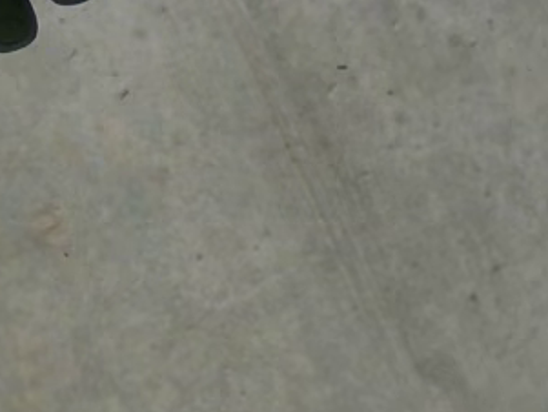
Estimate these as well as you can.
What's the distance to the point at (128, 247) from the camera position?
Approx. 67.7 centimetres.
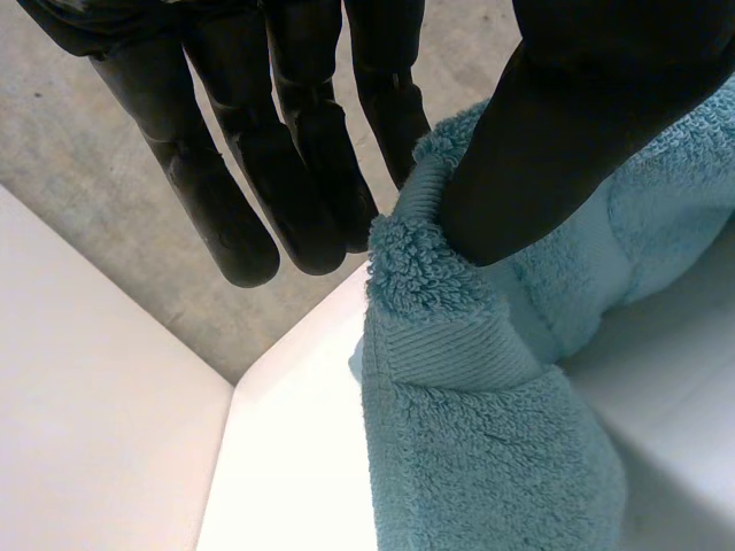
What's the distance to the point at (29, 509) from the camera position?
Approx. 33.5 centimetres.
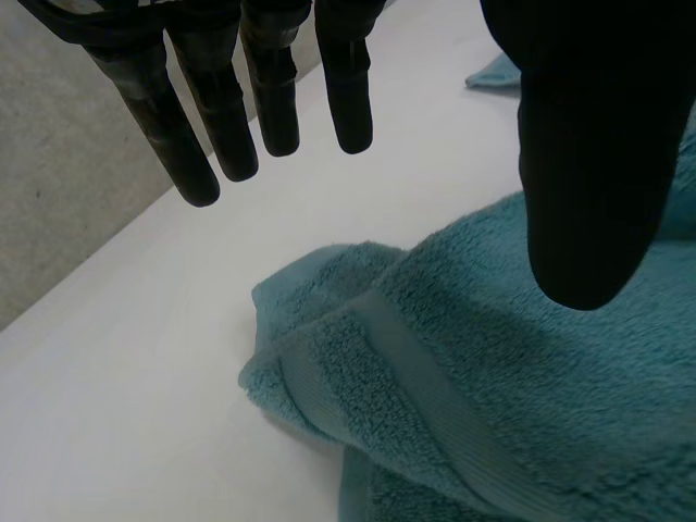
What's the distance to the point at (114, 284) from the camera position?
Approx. 52.1 centimetres.
